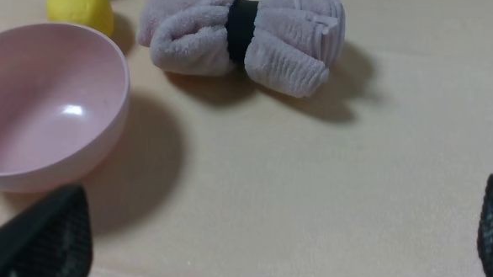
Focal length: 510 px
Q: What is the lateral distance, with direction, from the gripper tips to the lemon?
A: Roughly 171 mm to the left for the lemon.
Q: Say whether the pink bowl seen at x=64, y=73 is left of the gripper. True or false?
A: True
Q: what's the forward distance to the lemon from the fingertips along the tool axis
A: 380 mm along the approach axis.
